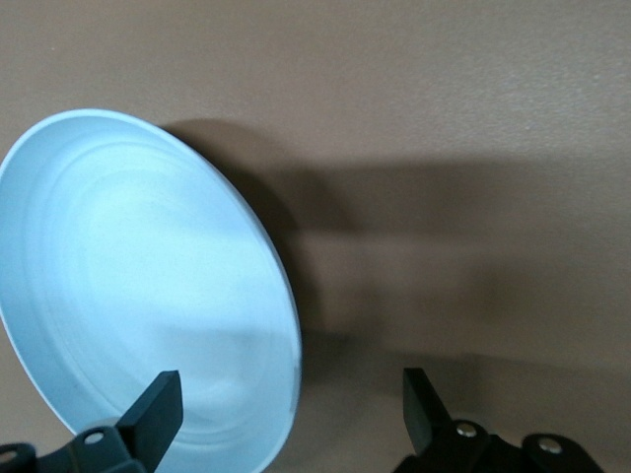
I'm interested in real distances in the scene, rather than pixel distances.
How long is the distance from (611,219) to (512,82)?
0.058 m

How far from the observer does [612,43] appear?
0.389 ft

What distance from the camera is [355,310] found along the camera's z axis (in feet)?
0.558

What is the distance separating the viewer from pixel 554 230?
13.5 cm

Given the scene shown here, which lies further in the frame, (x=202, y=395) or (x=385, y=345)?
(x=202, y=395)

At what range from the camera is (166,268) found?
201mm

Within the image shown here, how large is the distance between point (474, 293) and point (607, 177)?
0.059 metres

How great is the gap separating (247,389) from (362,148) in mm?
133

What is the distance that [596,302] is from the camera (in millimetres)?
134

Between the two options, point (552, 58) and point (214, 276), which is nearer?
point (552, 58)

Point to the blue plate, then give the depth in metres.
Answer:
[137,287], 0.213 metres

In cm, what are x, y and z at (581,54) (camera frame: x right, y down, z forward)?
(8.5, -5.9, 12.2)

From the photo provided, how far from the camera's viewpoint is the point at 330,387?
0.183 metres

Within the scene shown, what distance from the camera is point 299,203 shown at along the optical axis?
0.558ft

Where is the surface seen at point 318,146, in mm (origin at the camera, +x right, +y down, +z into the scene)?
(0, -39, 161)

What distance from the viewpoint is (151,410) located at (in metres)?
0.123

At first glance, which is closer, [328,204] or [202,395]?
[328,204]

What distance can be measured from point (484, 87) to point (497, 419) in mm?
131
